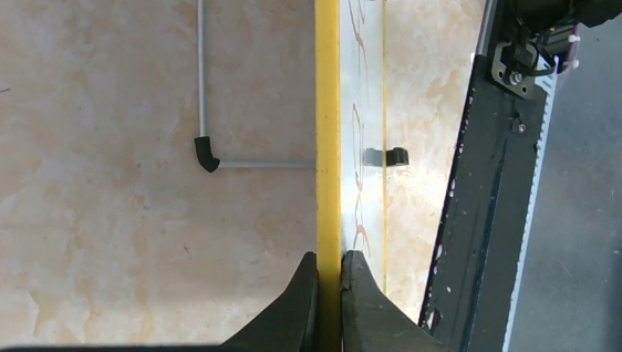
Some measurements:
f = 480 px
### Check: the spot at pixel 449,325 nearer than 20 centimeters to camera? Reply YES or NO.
NO.

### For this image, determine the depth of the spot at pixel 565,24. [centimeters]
Approx. 49.0 centimeters.

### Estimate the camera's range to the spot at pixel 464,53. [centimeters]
Approx. 48.6 centimeters.

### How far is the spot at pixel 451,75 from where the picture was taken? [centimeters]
Approx. 47.4 centimeters.

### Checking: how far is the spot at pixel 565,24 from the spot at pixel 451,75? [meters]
Approx. 0.138 meters.

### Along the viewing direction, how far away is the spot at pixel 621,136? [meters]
Approx. 0.624 meters.

